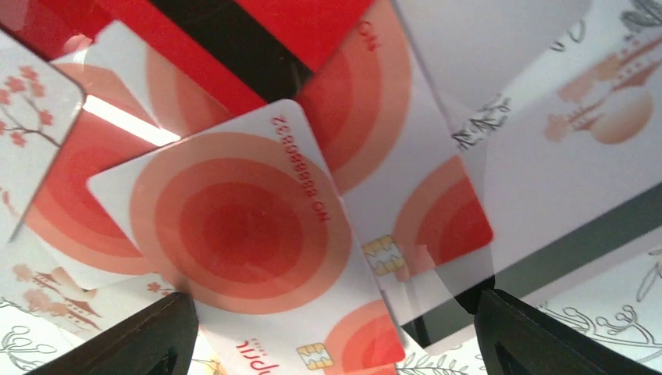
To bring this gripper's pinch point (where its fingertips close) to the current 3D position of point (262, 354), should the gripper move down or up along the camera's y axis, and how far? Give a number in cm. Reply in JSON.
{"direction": "down", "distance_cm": 1.8}

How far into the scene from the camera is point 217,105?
0.072 m

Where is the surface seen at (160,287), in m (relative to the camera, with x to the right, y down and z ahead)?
(-0.049, 0.028, 0.095)

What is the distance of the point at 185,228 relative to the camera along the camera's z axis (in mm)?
86

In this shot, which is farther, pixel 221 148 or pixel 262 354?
pixel 262 354

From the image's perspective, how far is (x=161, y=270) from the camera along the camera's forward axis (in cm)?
9.2

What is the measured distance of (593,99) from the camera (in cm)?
7.2

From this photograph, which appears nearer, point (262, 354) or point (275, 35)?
point (275, 35)

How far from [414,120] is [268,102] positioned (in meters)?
0.032

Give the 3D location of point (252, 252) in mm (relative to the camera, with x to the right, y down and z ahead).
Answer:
(-21, 16, 89)

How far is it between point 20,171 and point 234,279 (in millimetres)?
58

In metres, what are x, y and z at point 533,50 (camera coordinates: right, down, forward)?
(0.041, -0.028, 0.068)

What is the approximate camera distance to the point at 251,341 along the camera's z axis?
104 mm

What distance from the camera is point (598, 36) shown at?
0.218ft

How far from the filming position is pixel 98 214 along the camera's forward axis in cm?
8.5

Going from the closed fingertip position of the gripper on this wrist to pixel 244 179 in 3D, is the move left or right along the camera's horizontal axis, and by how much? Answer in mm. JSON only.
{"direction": "left", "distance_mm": 23}

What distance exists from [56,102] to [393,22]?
74mm

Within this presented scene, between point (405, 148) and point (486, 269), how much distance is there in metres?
0.042

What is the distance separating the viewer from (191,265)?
9.1cm

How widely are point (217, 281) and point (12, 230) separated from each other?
54 millimetres

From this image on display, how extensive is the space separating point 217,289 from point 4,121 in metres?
0.063

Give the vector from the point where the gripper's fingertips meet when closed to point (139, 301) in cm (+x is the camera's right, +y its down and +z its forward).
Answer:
(-5.9, -0.1, 0.3)

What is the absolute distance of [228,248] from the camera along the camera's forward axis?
3.48 inches

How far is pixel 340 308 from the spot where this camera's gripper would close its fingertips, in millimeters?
2
